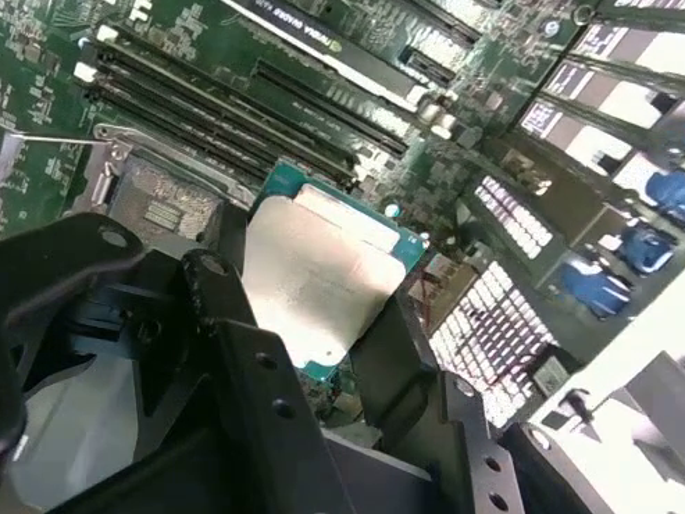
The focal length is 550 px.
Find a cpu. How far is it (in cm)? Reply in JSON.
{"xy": [324, 285], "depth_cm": 14.5}
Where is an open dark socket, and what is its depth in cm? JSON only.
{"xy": [157, 196], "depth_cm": 31.2}
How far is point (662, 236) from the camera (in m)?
0.193
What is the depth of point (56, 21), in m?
0.270
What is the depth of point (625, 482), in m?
0.445
